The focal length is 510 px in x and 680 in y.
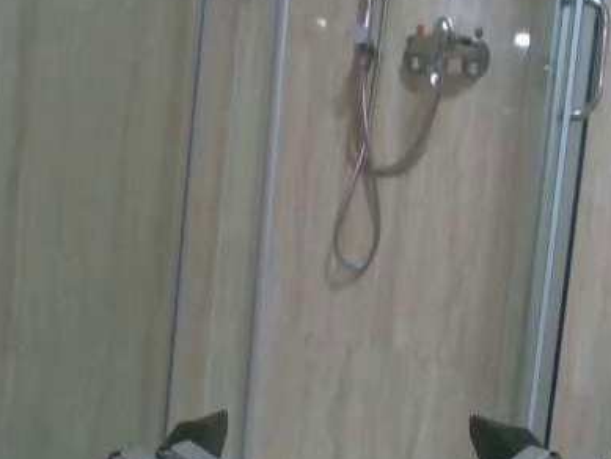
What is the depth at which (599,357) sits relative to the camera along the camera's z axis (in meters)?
1.180

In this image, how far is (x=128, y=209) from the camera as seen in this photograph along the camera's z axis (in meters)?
1.012

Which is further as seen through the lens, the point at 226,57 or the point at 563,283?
the point at 226,57

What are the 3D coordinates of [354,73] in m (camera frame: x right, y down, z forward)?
(0.134, -0.314, 1.378)

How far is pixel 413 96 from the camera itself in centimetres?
133.2

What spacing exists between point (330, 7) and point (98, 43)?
0.691 m

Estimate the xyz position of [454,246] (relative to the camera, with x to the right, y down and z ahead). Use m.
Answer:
(0.382, 0.031, 1.282)

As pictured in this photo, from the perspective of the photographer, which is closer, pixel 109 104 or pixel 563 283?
pixel 563 283

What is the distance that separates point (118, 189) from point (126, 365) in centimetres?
27.0

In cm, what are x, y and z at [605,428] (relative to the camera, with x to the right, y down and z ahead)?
(71.4, 35.3, 116.7)

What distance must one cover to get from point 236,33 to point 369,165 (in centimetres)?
47.4

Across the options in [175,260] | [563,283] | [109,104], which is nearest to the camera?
[563,283]

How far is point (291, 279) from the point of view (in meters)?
1.393

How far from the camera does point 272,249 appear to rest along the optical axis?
4.590ft

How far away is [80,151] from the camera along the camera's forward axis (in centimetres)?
89.2

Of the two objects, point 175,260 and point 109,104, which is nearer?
point 109,104

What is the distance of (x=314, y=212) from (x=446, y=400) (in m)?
0.502

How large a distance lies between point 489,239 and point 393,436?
0.449 m

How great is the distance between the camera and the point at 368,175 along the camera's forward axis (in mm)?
1353

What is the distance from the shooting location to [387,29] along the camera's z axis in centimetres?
136.1

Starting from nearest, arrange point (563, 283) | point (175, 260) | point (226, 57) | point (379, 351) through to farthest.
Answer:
point (563, 283)
point (175, 260)
point (379, 351)
point (226, 57)

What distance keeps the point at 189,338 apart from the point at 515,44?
1004 millimetres

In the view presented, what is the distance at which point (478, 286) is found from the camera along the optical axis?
126.0 cm
